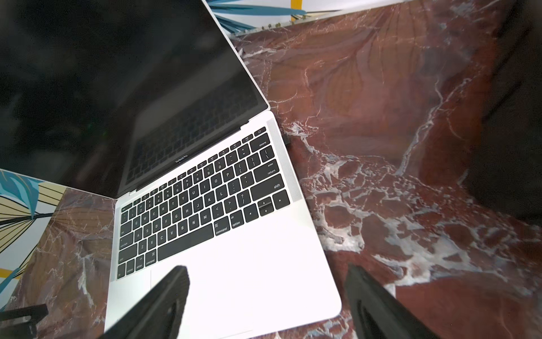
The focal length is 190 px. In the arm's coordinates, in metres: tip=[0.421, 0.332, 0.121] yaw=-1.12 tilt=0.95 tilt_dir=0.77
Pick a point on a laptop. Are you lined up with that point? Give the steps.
Laptop: at (138, 118)
Going straight down, the gripper lands at: (308, 268)
Offset right in the picture: about -0.161 m
Offset up in the picture: about 0.140 m
Picture right, in the arm's axes = (cos(yaw), sin(yaw)) = (cos(-1.12), sin(-1.12)) = (0.436, -0.900)
Picture up, in the arm's axes = (-sin(yaw), cos(yaw)) = (0.900, 0.436)
Move = offset right * picture right + offset up * picture up = -0.161 * (0.436, -0.900) + 0.140 * (0.900, 0.436) = (0.056, 0.206) m
New position = tip + move = (0.421, 0.332) + (0.056, 0.206) = (0.477, 0.538) m
Length of the move = sqrt(0.056^2 + 0.206^2) = 0.213 m
Lined up (within 0.02 m)? 0.213 >= 0.02, so no
